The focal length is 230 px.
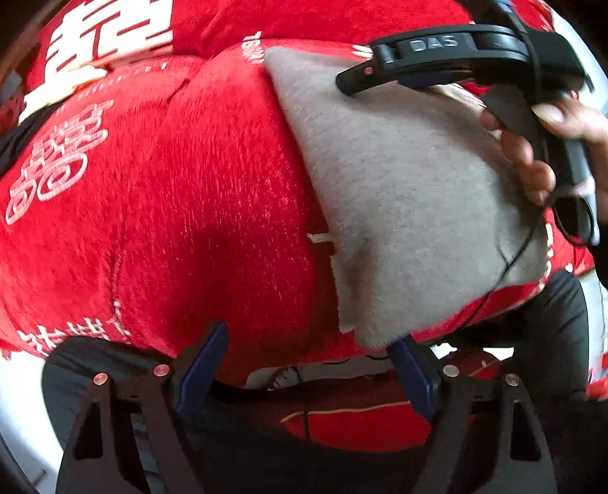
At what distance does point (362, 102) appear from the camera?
132 millimetres

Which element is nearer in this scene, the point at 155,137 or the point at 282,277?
the point at 282,277

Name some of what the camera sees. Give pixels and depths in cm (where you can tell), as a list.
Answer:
- dark trouser leg (551, 322)
- grey folded garment (399, 197): 10.6 cm
- red sofa cushion (228, 209): 14.4 cm

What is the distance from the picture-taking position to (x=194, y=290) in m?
0.141

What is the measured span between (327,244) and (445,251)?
7.2cm

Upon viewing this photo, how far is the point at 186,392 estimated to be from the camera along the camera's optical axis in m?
0.063

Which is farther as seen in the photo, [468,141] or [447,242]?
[468,141]

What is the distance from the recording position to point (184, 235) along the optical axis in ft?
0.461

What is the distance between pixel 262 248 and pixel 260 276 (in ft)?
0.057

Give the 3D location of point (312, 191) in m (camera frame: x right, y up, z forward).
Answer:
(0.004, 0.044, 0.150)

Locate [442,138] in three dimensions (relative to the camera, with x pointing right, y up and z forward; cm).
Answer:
(9.0, 8.0, 12.2)

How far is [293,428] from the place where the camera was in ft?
0.517

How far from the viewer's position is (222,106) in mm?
175

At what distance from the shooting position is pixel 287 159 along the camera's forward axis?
15.4cm

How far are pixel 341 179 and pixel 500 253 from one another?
10.4 centimetres

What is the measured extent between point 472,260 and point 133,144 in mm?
292

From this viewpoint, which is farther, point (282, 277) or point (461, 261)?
point (282, 277)

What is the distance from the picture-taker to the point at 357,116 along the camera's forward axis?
0.124m
